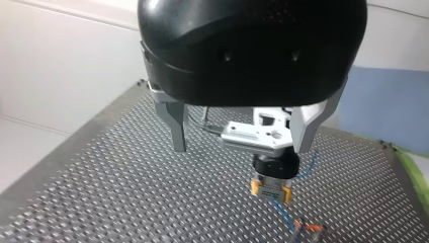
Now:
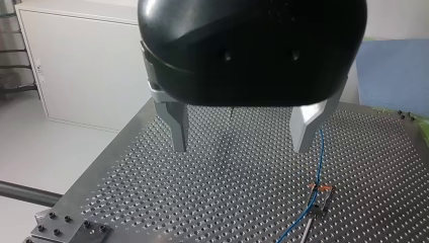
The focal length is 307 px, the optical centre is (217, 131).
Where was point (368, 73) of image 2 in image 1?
[351, 100]
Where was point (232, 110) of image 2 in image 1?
[208, 121]
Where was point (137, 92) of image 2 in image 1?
[108, 94]
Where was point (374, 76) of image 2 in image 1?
[356, 104]
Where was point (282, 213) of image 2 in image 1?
out of view
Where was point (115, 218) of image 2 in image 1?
[51, 234]
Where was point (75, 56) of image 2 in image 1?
[45, 47]
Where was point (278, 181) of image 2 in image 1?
[253, 205]
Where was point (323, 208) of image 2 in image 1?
out of view
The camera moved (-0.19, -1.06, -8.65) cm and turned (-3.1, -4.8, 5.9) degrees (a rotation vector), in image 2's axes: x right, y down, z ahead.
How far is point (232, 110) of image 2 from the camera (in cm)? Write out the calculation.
Match in image 1: (208, 121)
Lens distortion: small
Corrected for the turn = (208, 121) rotated by (3.1, 4.8, -5.9) degrees = (232, 104)
Shift in y = 104 - 110 = -6 px, too small to triangulate
Depth by eye: about 92.8 cm
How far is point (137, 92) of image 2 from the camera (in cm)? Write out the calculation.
Match in image 1: (108, 94)
Lens distortion: small
Corrected for the turn = (108, 94) rotated by (3.1, 4.8, -5.9) degrees = (132, 88)
Shift in x = 132 - 137 = -5 px, too small to triangulate
Depth by eye: about 174.0 cm
